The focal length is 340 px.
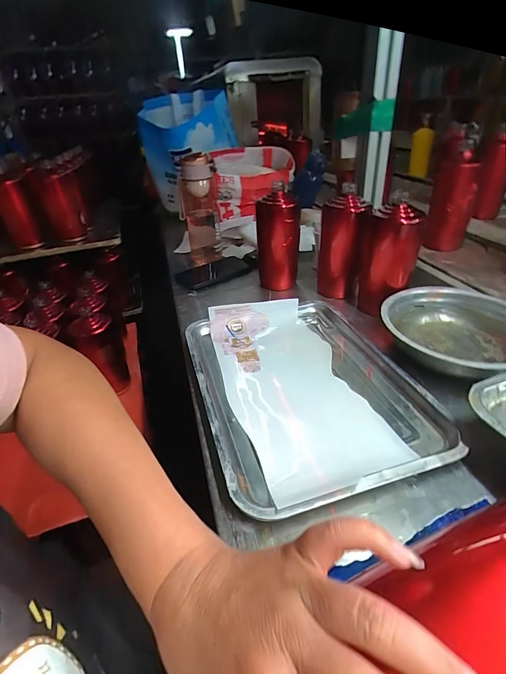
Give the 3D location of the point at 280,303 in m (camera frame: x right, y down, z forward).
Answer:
(0.048, -0.060, 0.603)

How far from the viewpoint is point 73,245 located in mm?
925

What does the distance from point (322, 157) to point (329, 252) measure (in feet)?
1.633

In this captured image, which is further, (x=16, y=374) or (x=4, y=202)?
(x=4, y=202)

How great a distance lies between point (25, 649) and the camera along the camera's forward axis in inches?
6.91

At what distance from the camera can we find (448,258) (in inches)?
29.63

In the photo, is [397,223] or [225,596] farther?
[397,223]

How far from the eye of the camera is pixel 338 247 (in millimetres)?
645

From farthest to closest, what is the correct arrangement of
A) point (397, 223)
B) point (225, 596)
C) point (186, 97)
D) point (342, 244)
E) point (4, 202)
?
point (186, 97), point (4, 202), point (342, 244), point (397, 223), point (225, 596)

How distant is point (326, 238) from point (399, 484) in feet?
1.487

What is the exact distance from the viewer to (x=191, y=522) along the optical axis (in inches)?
8.56

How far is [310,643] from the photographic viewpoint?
0.143m

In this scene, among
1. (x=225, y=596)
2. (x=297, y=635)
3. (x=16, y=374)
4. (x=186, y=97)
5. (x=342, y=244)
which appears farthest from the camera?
(x=186, y=97)

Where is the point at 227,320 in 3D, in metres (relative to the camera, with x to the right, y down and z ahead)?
(-0.042, -0.027, 0.565)

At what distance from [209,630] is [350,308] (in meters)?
0.547

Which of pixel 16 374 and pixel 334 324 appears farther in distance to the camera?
pixel 334 324

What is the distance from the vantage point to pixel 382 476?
32.1cm

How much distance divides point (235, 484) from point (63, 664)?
0.160m

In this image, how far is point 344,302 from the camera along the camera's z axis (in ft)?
2.146

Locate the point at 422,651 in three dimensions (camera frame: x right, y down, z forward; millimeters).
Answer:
(67, 124, 135)

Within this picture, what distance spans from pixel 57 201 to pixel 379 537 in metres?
1.053

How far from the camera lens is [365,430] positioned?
390 mm

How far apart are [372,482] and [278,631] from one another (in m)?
0.199
